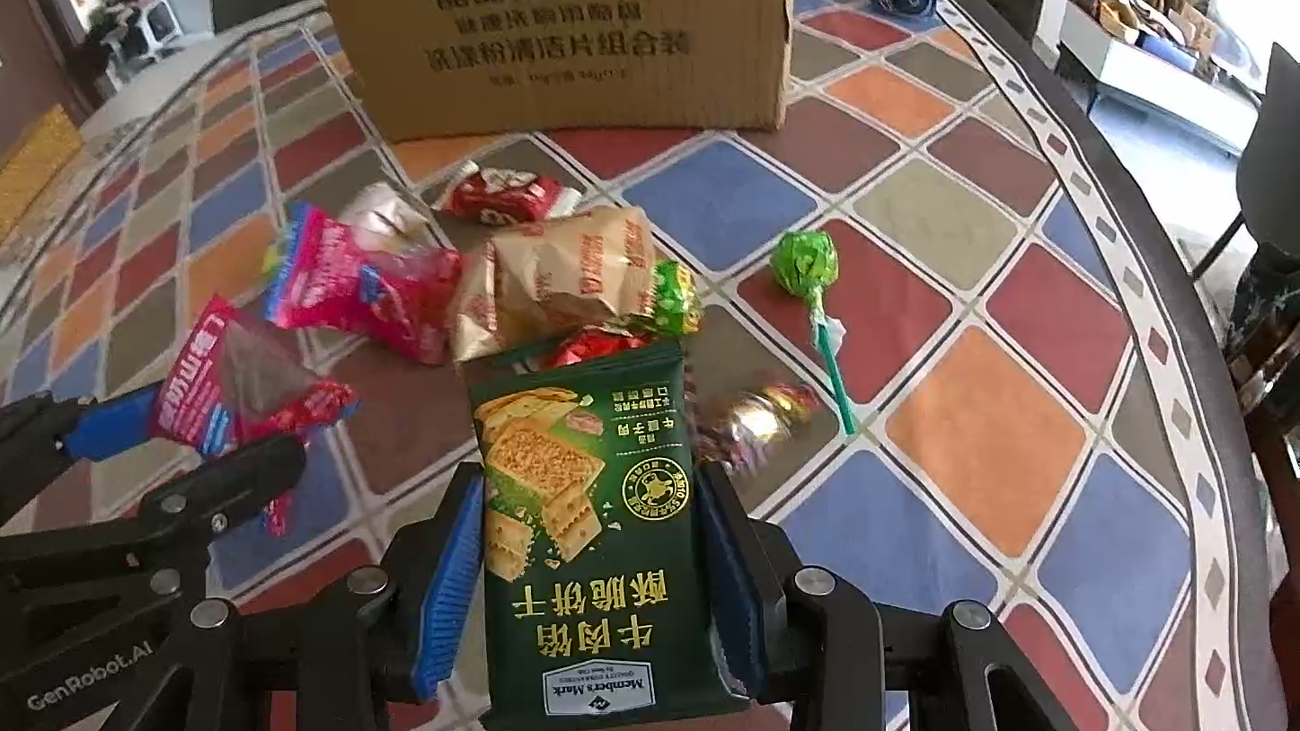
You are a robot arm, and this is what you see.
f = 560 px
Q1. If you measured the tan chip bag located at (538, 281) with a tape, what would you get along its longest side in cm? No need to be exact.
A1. close to 7 cm

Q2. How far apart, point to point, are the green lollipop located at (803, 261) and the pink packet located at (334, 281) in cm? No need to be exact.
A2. It comes to 17 cm.

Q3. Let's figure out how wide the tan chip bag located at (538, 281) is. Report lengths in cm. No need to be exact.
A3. About 4 cm across.

